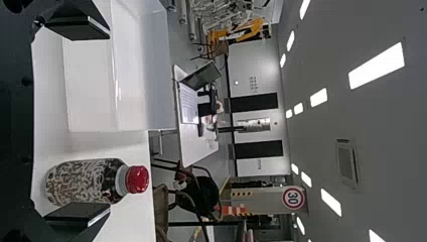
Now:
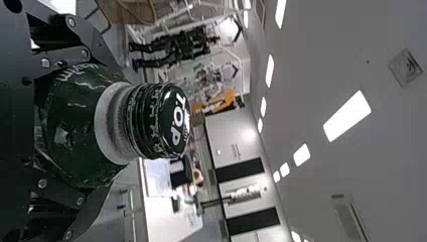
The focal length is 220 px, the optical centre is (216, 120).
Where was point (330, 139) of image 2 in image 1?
[352, 87]
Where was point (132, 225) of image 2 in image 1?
[159, 141]
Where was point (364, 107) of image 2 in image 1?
[398, 60]
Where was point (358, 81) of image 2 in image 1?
[402, 30]
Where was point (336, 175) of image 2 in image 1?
[347, 122]
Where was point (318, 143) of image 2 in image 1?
[339, 89]
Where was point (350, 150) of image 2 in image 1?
[369, 101]
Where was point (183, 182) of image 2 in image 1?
[208, 113]
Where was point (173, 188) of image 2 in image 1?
[199, 117]
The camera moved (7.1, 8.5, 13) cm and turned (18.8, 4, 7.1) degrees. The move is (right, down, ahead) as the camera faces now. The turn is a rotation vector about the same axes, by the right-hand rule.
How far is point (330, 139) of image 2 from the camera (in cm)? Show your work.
In image 1: (352, 87)
Lens distortion: small
Without the rotation = (352, 87) rotated by (-18.8, -4, -7.1) degrees = (330, 145)
Shift in y = 145 - 139 = 6 px, too small to triangulate
Estimated depth ≈ 327.3 cm
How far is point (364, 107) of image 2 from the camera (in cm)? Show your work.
In image 1: (398, 60)
Lens distortion: small
Without the rotation = (398, 60) rotated by (-18.8, -4, -7.1) degrees = (362, 116)
Shift in y = 116 - 107 = 9 px, too small to triangulate
Estimated depth ≈ 242.4 cm
